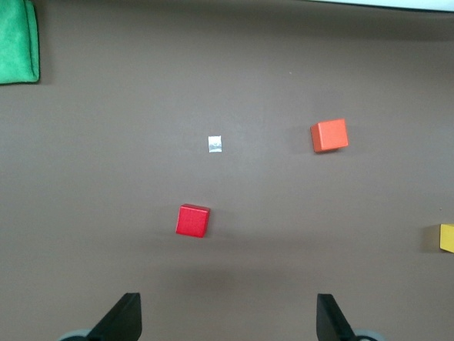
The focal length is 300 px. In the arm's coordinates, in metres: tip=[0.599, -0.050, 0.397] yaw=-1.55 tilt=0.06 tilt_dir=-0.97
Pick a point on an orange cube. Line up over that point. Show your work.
Orange cube: at (328, 134)
Spot straight below the gripper: (233, 209)
Offset right in the picture ≈ 0.171 m
Offset up in the picture ≈ 0.132 m
Picture right, in the arm's axes = (cos(yaw), sin(yaw)) = (cos(-1.55), sin(-1.55)) = (0.021, -1.000)
Picture up, in the arm's axes = (-sin(yaw), cos(yaw)) = (1.000, 0.021)
Move = offset right × picture right + offset up × picture up = 0.171 × (0.021, -1.000) + 0.132 × (1.000, 0.021) = (0.136, -0.168) m
New position = tip + move = (0.599, -0.050) + (0.136, -0.168) = (0.735, -0.218) m
Length of the move = √(0.136² + (-0.168)²) = 0.216 m
Lined up already (within 0.02 m)? 0.216 ≥ 0.02, so no
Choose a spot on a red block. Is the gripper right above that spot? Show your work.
Red block: at (194, 215)
Spot straight below the gripper: (233, 209)
Offset right in the picture ≈ -0.068 m
Offset up in the picture ≈ -0.005 m
Picture right, in the arm's axes = (cos(yaw), sin(yaw)) = (cos(-1.55), sin(-1.55)) = (0.021, -1.000)
Picture up, in the arm's axes = (-sin(yaw), cos(yaw)) = (1.000, 0.021)
Move = offset right × picture right + offset up × picture up = -0.068 × (0.021, -1.000) + (-0.005) × (1.000, 0.021) = (-0.006, 0.068) m
New position = tip + move = (0.599, -0.050) + (-0.006, 0.068) = (0.593, 0.018) m
Length of the move = √((-0.006)² + 0.068²) = 0.068 m
Lined up (within 0.02 m)? 0.068 ≥ 0.02, so no
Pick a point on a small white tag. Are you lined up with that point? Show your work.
Small white tag: at (214, 140)
Spot straight below the gripper: (233, 209)
Offset right in the picture ≈ -0.033 m
Offset up in the picture ≈ 0.130 m
Picture right, in the arm's axes = (cos(yaw), sin(yaw)) = (cos(-1.55), sin(-1.55)) = (0.021, -1.000)
Picture up, in the arm's axes = (-sin(yaw), cos(yaw)) = (1.000, 0.021)
Move = offset right × picture right + offset up × picture up = -0.033 × (0.021, -1.000) + 0.130 × (1.000, 0.021) = (0.129, 0.036) m
New position = tip + move = (0.599, -0.050) + (0.129, 0.036) = (0.728, -0.014) m
Length of the move = √(0.129² + 0.036²) = 0.134 m
Lined up (within 0.02 m)? 0.134 ≥ 0.02, so no
